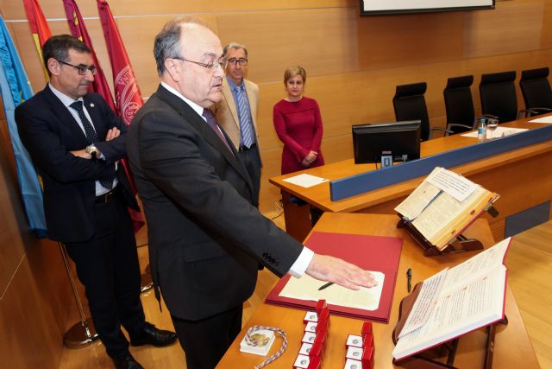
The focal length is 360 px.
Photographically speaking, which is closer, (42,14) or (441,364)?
(441,364)

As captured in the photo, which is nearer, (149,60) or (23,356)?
(23,356)

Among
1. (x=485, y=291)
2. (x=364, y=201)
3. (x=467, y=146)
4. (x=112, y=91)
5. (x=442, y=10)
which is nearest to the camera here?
(x=485, y=291)

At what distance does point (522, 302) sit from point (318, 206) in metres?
1.45

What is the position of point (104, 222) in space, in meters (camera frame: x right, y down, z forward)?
(-0.90, 0.20, 1.88)

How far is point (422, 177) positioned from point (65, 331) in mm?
2646

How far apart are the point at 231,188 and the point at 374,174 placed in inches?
58.5

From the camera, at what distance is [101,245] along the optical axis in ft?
6.15

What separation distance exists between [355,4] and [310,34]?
2.53ft

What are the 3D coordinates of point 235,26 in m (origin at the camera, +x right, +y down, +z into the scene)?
(-0.43, -1.67, 3.79)

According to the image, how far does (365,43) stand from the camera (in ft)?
15.0

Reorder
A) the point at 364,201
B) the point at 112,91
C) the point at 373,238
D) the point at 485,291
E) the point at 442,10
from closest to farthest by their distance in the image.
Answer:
the point at 485,291 < the point at 373,238 < the point at 364,201 < the point at 112,91 < the point at 442,10

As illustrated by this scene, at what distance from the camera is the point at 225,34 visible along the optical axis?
148 inches

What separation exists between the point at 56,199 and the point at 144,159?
3.65 feet

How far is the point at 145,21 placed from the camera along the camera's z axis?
3352 millimetres

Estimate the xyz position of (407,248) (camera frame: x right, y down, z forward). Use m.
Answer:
(0.53, 0.26, 1.43)

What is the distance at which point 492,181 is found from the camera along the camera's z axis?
2.75 m

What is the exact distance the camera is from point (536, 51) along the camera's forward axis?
5.90m

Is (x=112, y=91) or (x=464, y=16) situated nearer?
(x=112, y=91)

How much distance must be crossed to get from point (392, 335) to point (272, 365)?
0.33m

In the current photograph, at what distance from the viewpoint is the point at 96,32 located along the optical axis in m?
3.19

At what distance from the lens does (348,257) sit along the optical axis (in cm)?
138

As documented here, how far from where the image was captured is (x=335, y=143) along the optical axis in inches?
182
